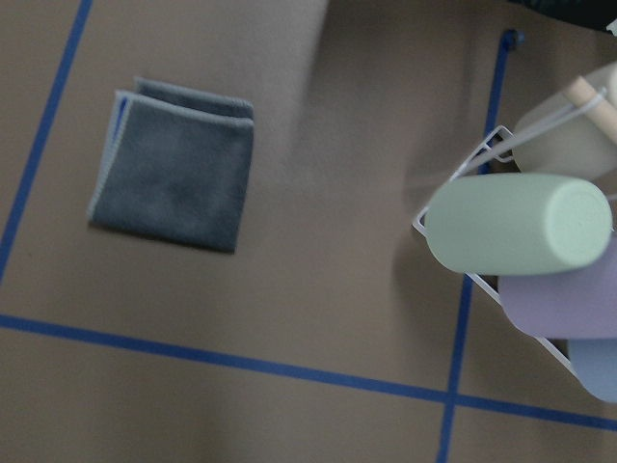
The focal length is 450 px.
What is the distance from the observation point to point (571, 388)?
1.350 feet

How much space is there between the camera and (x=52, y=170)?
379 mm

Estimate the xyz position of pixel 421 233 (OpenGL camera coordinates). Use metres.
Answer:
(0.104, -0.004, -0.412)

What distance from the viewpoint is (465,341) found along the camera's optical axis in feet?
1.329

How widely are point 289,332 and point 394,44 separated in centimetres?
29.3

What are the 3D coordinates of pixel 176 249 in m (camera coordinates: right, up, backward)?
(-0.114, -0.017, -0.383)

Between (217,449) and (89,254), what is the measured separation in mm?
194

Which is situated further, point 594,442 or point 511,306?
point 594,442

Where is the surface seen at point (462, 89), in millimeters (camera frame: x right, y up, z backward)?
(150, 139, -440)

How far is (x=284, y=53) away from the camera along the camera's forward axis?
421 mm

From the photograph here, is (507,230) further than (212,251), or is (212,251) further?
(212,251)

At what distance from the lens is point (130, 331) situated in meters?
0.370

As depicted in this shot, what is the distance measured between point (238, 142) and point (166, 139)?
0.062 meters

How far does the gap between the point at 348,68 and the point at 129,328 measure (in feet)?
1.007

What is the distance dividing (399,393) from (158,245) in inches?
9.67

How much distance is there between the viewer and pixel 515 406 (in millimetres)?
402

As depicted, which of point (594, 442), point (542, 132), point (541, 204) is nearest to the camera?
point (541, 204)

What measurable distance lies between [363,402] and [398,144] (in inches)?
9.32

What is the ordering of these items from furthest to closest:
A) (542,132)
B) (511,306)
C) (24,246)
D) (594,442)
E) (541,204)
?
(594,442), (24,246), (511,306), (542,132), (541,204)

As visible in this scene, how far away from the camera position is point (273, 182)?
40.2 cm

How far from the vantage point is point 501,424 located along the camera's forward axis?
0.398 m

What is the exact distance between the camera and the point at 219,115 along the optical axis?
391 millimetres
